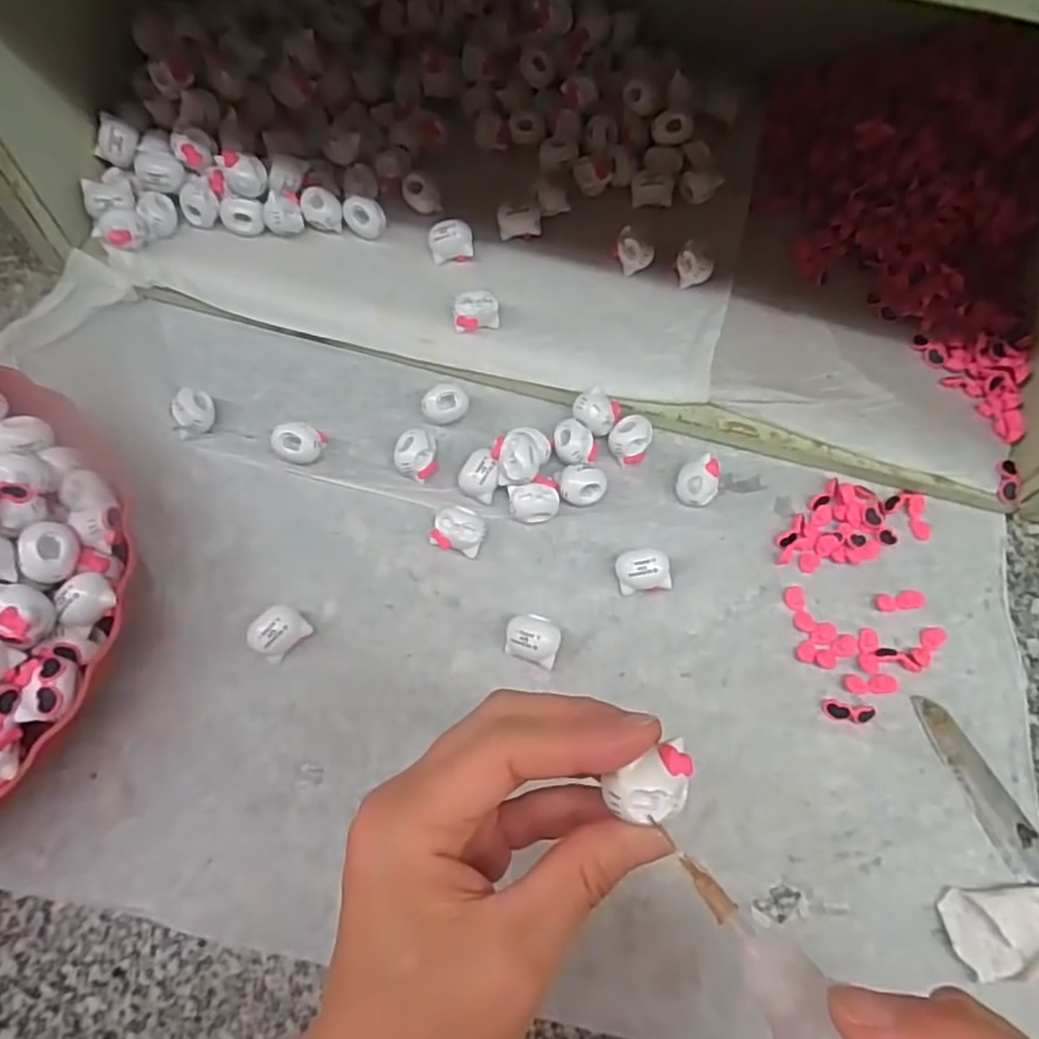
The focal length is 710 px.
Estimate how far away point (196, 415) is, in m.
0.371
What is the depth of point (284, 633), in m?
0.324
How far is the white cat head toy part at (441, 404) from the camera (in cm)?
39.1
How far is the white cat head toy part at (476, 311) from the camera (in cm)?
39.6
